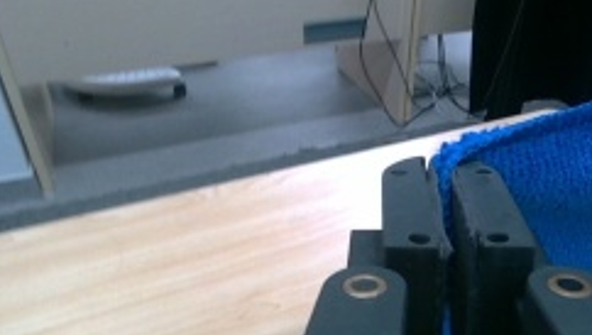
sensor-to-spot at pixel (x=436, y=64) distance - 2.3 m.
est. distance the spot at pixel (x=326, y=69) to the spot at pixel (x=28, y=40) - 1.2 m.
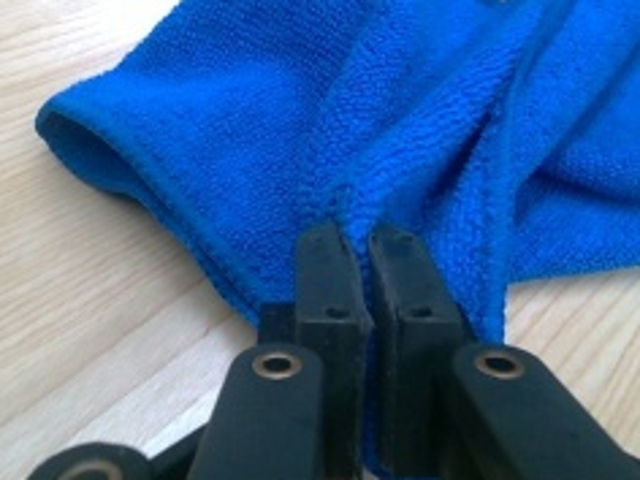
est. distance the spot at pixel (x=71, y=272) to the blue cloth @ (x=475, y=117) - 0.1 m.
